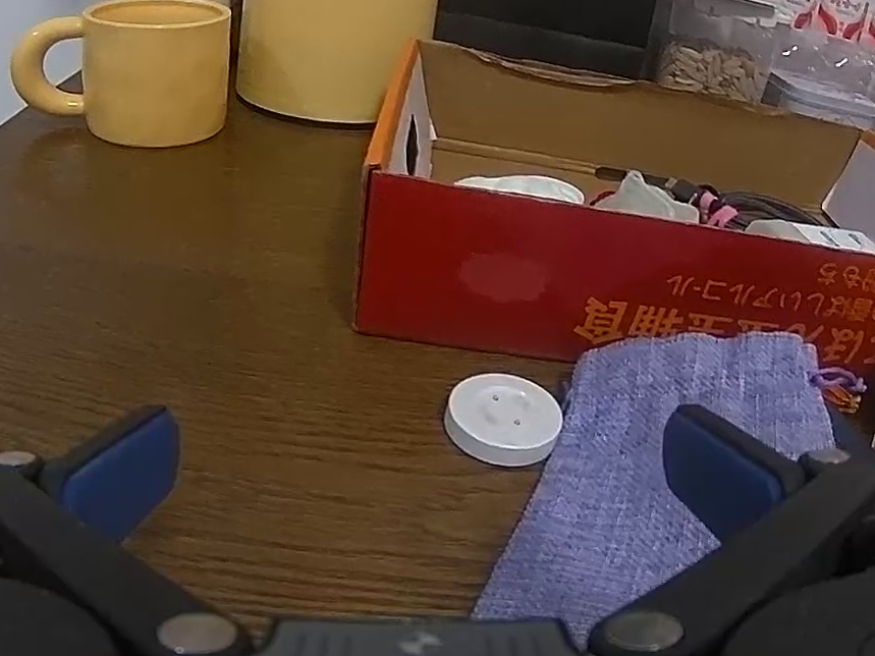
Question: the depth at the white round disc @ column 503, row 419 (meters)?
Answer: 0.25 m from the camera.

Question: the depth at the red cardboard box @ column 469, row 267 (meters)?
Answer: 0.28 m from the camera.

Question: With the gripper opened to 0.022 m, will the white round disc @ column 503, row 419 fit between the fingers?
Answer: no

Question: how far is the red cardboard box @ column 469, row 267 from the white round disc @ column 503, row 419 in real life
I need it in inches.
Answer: I'd say 2 in.

